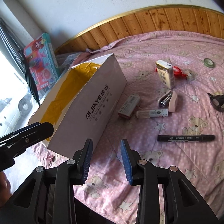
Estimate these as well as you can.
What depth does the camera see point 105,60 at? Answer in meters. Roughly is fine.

0.27 m

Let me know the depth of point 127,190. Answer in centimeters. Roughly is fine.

16 cm

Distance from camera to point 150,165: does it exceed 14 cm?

nope

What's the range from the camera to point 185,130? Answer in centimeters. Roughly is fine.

19 cm

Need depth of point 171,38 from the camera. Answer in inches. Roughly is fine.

17 in

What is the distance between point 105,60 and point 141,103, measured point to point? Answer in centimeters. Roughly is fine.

15 cm

